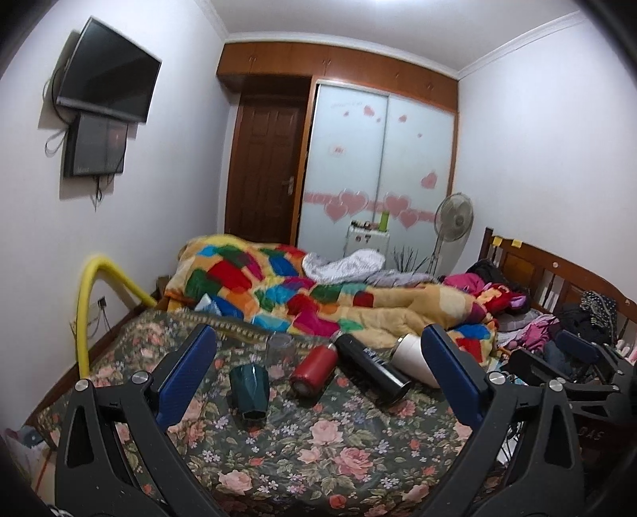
**Question:** How far is the white cup @ (x=412, y=358) to the floral bedspread @ (x=319, y=449)?
(A) 13.3 centimetres
(B) 26.5 centimetres
(C) 52.8 centimetres
**Answer:** (B) 26.5 centimetres

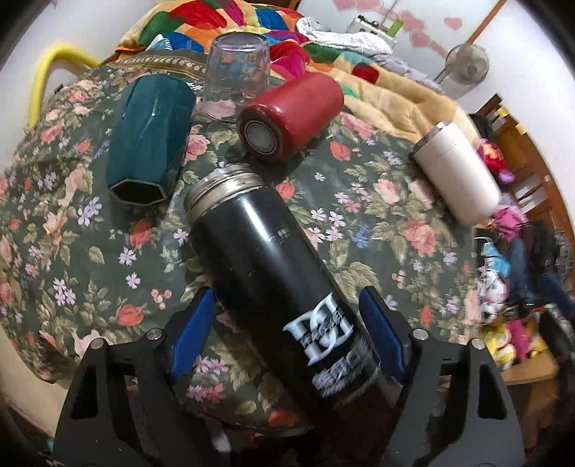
**Question:** How far is the patchwork blanket @ (x=377, y=72) to the black flask @ (x=276, y=273)?
(A) 72.0 centimetres
(B) 37.0 centimetres
(C) 19.1 centimetres
(D) 9.8 centimetres
**Answer:** (A) 72.0 centimetres

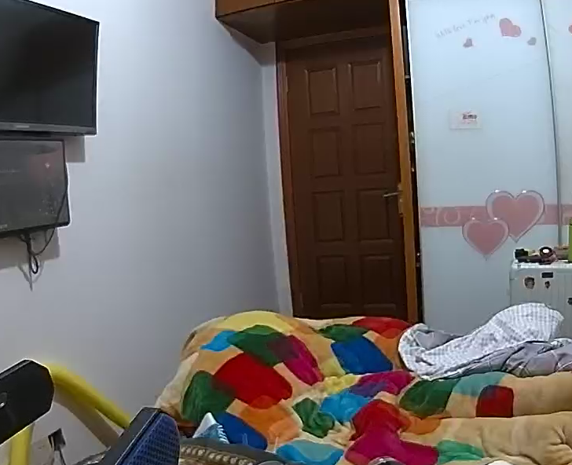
**Question:** How far is the surface at (x=353, y=95) to the surface at (x=247, y=221)?
(A) 166.3 centimetres
(B) 266.7 centimetres
(C) 427.7 centimetres
(D) 103.7 centimetres
**Answer:** (D) 103.7 centimetres

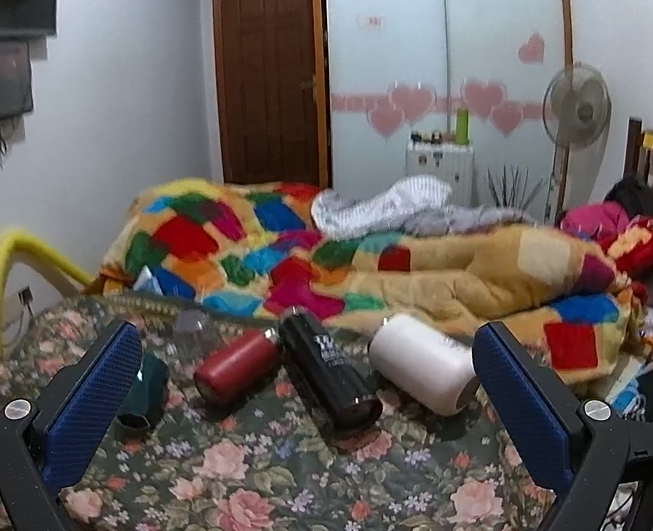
**Question:** How far is the surface at (x=391, y=30) to the surface at (x=549, y=122)?
(A) 102.0 centimetres
(B) 215.3 centimetres
(C) 312.9 centimetres
(D) 148.2 centimetres
**Answer:** (A) 102.0 centimetres

